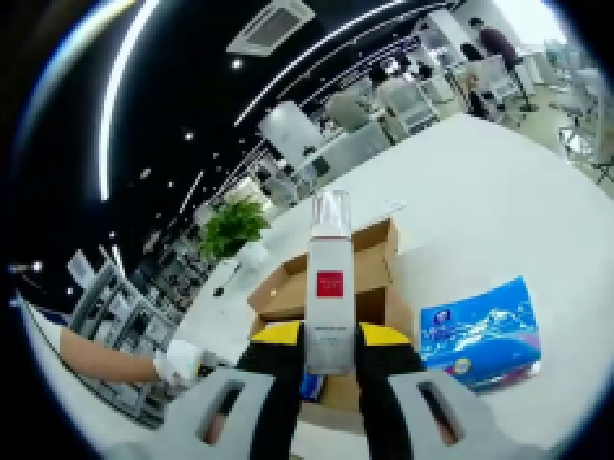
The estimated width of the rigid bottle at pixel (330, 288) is 0.026 m.
